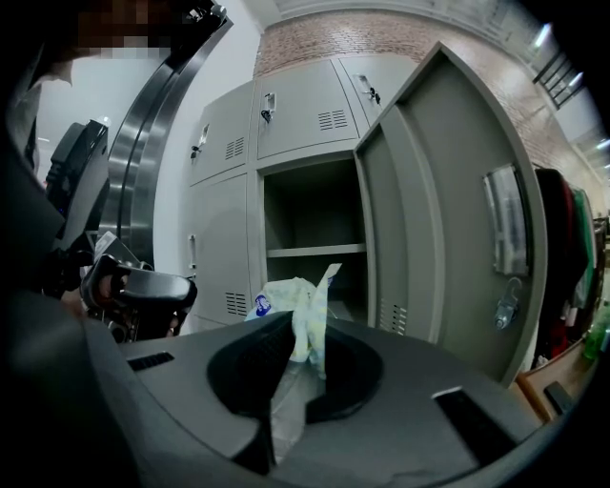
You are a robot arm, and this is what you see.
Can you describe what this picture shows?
A gripper holds a pale patterned packet in front of grey metal lockers, with a brick wall and hanging clothes in the background.
Estimate depth: the point at column 291, row 298. Use m. Just the number.
0.133
Could you estimate how far pixel column 200, row 324 is from the camera? Use m. Just the number.
0.393
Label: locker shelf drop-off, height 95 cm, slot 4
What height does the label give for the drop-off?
95 cm
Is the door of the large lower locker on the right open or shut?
Open
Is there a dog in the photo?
No
